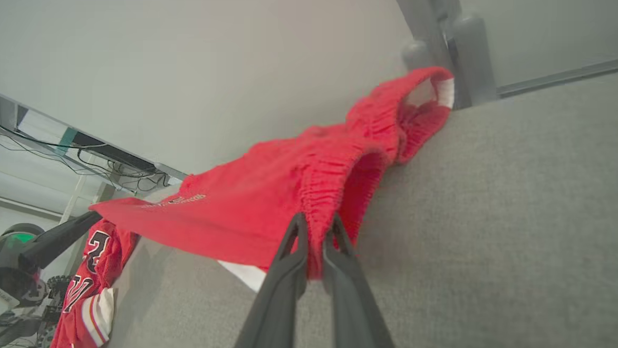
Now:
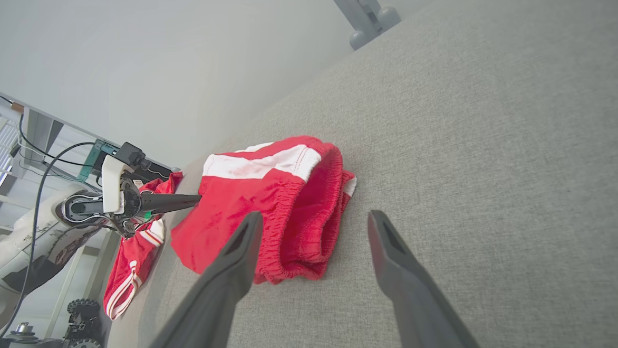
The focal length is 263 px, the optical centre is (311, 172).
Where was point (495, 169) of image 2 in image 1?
out of view
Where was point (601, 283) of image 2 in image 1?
out of view
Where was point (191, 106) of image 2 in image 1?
[176, 109]
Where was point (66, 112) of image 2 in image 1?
[26, 95]
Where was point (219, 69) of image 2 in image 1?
[211, 74]
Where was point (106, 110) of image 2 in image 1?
[72, 99]
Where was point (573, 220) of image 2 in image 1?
out of view
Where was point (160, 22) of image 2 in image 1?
[126, 5]
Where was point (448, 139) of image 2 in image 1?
out of view
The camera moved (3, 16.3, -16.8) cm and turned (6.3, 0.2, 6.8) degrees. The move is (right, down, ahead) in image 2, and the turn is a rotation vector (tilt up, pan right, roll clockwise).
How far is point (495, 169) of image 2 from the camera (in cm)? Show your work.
In image 1: out of view, so can't triangulate
Depth: about 16.5 cm
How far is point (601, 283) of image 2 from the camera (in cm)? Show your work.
In image 1: out of view, so can't triangulate
Depth: about 11.3 cm
